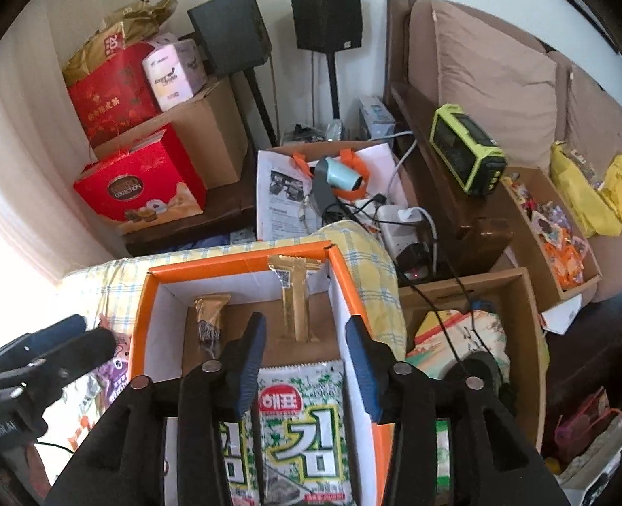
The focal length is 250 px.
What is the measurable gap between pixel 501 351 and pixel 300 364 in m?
0.338

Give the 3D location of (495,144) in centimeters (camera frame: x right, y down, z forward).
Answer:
(27.3, -16.1, 26.8)

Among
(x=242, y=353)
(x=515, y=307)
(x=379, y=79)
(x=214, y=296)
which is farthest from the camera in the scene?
(x=379, y=79)

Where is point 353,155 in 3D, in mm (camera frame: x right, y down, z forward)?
(107, -244, 586)

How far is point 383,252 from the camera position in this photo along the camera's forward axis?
0.977 ft

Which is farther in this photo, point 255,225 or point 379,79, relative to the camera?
point 379,79

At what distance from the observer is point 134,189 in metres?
0.477

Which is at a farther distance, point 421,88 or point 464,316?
point 421,88

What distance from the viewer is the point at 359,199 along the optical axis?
55.8cm

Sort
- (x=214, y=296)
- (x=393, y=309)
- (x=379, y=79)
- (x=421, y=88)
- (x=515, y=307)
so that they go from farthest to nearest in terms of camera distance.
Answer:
1. (x=379, y=79)
2. (x=421, y=88)
3. (x=515, y=307)
4. (x=393, y=309)
5. (x=214, y=296)

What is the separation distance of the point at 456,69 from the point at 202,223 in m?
0.771

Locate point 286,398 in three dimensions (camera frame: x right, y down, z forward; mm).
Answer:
(-20, 121, 182)

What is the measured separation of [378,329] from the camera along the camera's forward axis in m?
0.216

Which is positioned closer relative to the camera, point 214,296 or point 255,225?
point 214,296

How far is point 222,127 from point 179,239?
314 mm

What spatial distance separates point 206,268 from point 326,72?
0.792 meters

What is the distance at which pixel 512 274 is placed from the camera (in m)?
0.287

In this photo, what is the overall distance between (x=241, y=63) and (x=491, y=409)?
69.1 centimetres

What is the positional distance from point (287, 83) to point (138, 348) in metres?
0.857

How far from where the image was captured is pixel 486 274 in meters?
0.302

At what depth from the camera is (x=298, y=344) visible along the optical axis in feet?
0.719

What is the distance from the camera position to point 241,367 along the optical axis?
0.077 m

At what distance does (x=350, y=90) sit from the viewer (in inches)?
30.07
